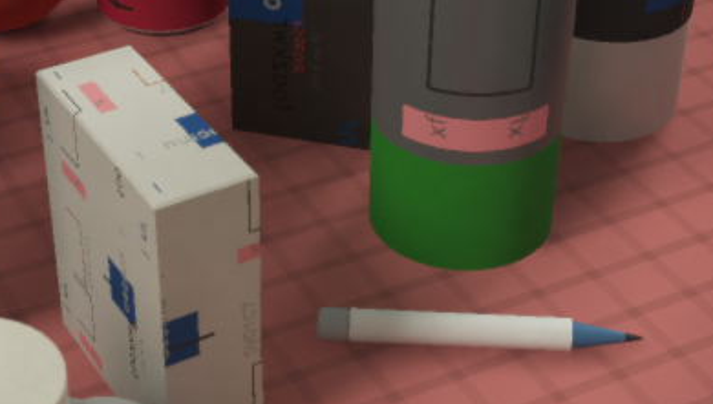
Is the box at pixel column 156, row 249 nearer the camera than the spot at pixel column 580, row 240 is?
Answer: Yes.
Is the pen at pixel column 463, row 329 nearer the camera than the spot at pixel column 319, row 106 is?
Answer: Yes.
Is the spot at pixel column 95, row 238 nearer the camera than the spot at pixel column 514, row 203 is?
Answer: Yes.
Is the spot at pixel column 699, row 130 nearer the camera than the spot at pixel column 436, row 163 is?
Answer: No.
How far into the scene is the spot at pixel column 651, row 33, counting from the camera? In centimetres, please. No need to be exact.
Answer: 55 cm.
